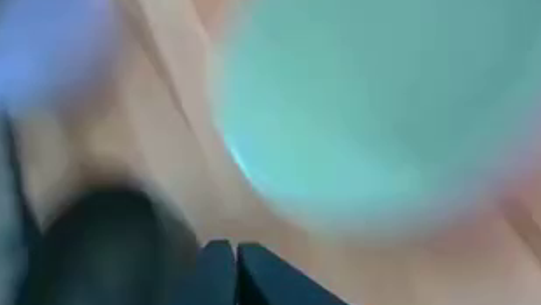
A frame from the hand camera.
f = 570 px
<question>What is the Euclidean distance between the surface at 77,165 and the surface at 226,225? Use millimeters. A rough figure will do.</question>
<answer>They're about 181 mm apart.</answer>
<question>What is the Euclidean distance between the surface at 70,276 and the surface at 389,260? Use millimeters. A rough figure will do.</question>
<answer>They're about 211 mm apart.</answer>
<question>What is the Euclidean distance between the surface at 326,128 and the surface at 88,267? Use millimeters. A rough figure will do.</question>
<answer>They're about 198 mm apart.</answer>
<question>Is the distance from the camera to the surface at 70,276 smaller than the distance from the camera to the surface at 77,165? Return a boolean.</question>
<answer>true</answer>
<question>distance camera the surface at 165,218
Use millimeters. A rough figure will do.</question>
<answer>I'd estimate 296 mm.</answer>
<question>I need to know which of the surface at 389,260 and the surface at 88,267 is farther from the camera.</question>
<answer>Probably the surface at 88,267.</answer>
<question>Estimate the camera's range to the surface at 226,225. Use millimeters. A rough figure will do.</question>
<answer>363 mm from the camera.</answer>
